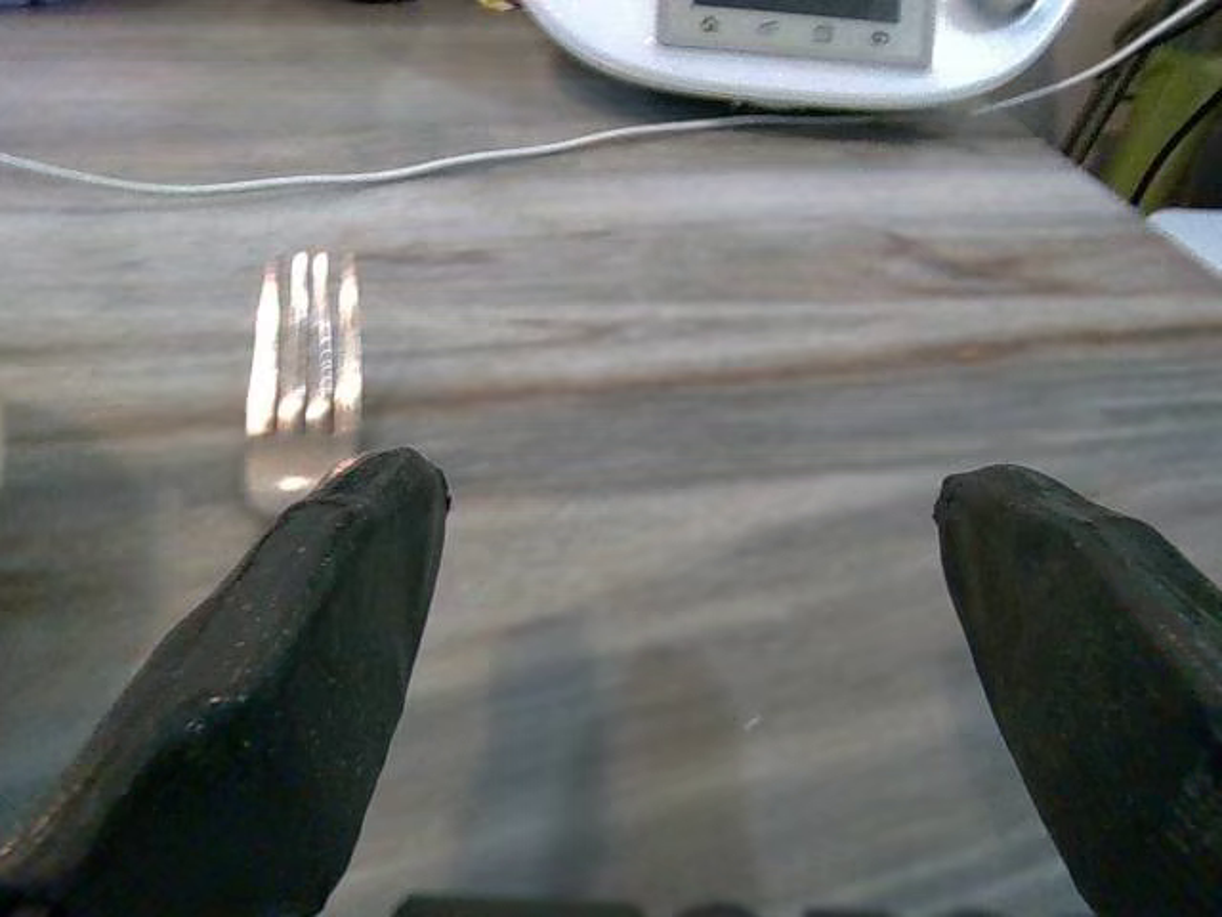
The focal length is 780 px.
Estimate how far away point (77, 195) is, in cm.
25.3
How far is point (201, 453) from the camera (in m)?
0.17
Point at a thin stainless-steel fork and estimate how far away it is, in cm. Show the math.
Location: (302, 400)
Endpoints: (250, 381), (362, 387)
Size in pixels = sqrt((362 - 250)^2 + (387 - 381)^2) = 112 px
Real size: about 2.7 cm
Depth = focal length * real size / size in pixels = 780 * 2.7 / 112 = 18.8 cm
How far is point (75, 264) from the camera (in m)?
0.22
